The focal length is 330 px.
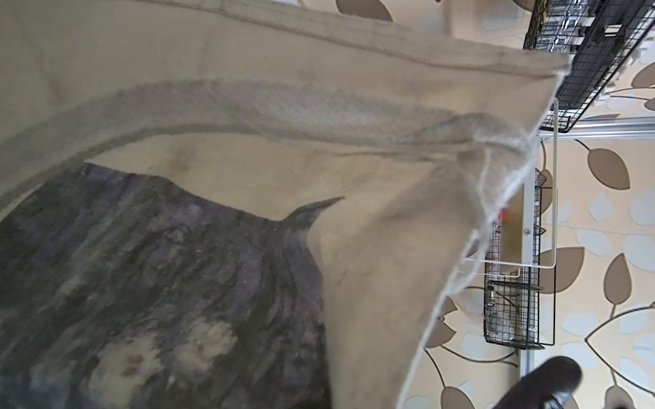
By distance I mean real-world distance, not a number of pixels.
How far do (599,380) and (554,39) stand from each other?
0.731 metres

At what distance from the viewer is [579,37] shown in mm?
336

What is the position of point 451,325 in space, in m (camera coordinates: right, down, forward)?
(0.326, 0.298, 0.824)

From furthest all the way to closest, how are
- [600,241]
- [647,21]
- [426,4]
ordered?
[600,241], [426,4], [647,21]

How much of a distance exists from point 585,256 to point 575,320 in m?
0.144

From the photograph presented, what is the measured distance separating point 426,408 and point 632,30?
816 mm

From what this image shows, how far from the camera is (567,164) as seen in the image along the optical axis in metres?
0.794

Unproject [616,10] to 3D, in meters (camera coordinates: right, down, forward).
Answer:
(0.273, -0.171, 0.300)

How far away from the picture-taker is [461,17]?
1.804ft

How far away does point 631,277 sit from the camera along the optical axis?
696 millimetres

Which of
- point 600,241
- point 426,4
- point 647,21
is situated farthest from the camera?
point 600,241

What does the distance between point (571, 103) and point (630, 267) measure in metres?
0.536

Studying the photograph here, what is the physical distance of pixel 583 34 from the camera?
0.330 meters

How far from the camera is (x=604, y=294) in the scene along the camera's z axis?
2.321 feet

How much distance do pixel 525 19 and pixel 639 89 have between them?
34.3 cm

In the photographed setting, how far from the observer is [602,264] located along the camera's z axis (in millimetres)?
721

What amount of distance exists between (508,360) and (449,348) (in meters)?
0.140

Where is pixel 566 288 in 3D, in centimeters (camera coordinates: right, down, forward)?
(57.3, 18.7, 73.4)

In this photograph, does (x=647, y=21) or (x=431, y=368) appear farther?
(x=431, y=368)

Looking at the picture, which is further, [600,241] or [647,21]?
[600,241]

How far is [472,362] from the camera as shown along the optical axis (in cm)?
78.5

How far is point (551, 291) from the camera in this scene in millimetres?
737
